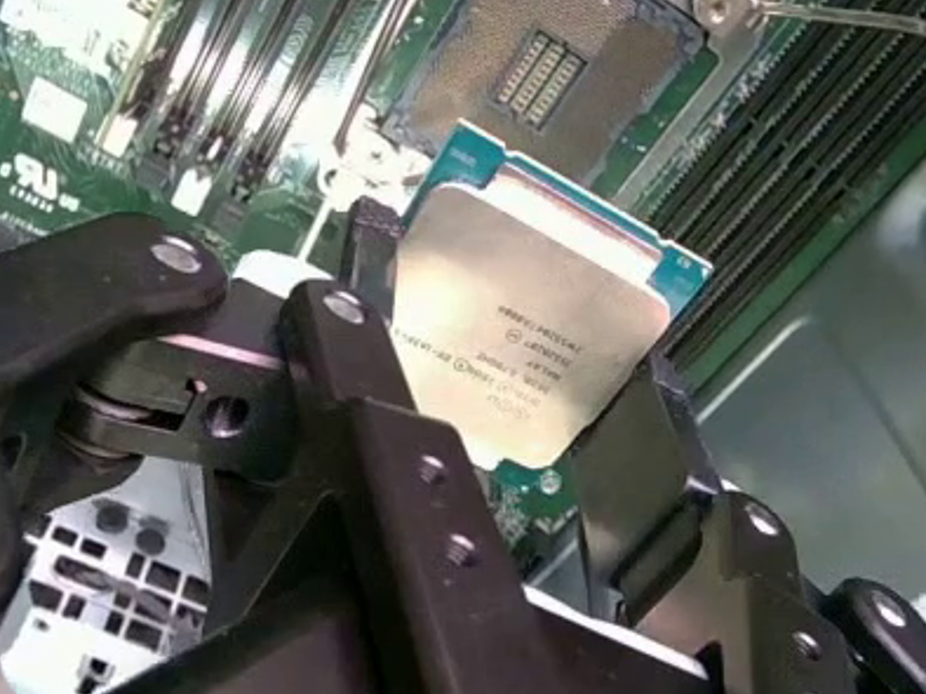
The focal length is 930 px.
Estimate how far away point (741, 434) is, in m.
0.246
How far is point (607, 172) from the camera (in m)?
0.228
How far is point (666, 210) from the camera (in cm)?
23.3
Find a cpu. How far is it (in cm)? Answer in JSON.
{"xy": [537, 318], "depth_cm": 14.4}
